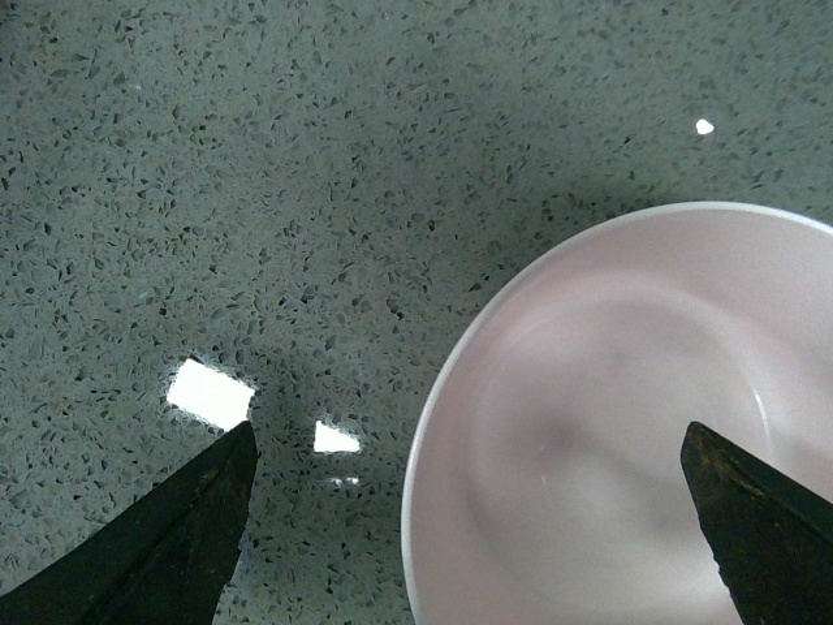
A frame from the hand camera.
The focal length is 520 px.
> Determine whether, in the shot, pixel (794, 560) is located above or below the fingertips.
Below.
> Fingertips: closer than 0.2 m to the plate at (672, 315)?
Yes.
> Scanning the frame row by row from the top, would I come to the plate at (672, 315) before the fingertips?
Yes.
